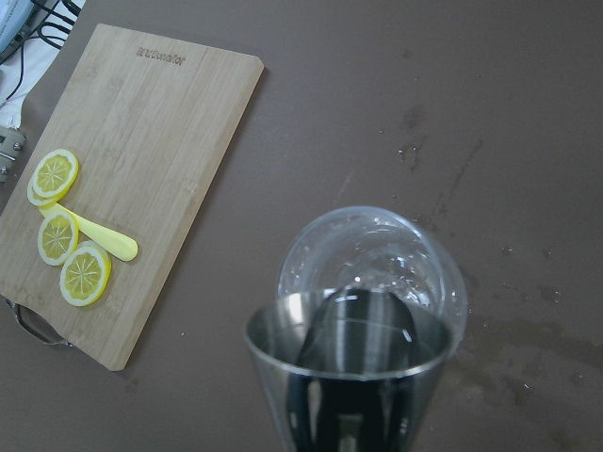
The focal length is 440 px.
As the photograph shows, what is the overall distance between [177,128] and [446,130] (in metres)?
0.258

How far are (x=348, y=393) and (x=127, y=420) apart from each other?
326mm

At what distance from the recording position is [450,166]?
1.160ft

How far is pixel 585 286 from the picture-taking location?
0.301 metres

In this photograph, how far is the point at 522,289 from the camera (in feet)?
1.032

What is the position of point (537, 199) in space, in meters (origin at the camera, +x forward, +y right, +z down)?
(0.325, 0.175, -0.022)

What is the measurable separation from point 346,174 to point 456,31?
156mm

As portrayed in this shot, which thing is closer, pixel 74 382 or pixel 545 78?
pixel 545 78

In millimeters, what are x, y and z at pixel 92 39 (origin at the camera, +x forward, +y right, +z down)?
(519, -249, -225)

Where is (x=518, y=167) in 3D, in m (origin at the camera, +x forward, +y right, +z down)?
(0.335, 0.166, -0.047)

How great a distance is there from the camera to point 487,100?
0.356 metres

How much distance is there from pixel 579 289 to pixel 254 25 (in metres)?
0.384

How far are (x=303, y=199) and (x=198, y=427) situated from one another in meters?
0.217

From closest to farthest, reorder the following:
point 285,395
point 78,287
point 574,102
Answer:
point 285,395
point 574,102
point 78,287

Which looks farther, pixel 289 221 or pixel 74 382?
pixel 74 382

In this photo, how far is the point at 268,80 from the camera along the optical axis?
0.436 m

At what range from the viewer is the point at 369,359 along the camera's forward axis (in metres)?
0.188

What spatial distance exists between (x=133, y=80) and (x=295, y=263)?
1.287 feet

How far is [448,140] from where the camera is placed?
35.9 cm

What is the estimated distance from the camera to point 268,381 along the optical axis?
0.170 meters

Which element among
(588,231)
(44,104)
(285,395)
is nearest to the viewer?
(285,395)

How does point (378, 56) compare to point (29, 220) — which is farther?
point (29, 220)

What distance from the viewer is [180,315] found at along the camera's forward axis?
0.407 m
